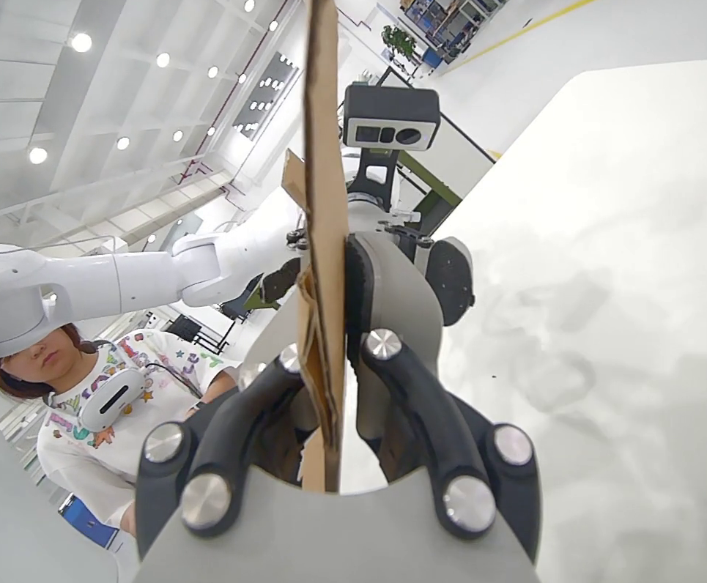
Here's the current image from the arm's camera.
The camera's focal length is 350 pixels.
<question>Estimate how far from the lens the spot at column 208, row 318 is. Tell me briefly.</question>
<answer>Along the camera's viewing axis, the spot at column 208, row 318 is 174.8in out.</answer>
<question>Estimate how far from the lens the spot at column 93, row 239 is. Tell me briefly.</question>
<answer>Along the camera's viewing axis, the spot at column 93, row 239 is 188.9in out.</answer>
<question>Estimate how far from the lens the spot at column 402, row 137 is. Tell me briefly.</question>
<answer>Along the camera's viewing axis, the spot at column 402, row 137 is 9.4in out.</answer>
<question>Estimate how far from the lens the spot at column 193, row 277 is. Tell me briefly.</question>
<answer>Along the camera's viewing axis, the spot at column 193, row 277 is 20.5in out.</answer>
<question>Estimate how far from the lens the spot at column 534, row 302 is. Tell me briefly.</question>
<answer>Along the camera's viewing axis, the spot at column 534, row 302 is 12.7in out.</answer>
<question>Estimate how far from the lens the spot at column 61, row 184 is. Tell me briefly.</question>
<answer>Along the camera's viewing axis, the spot at column 61, row 184 is 172.3in out.</answer>
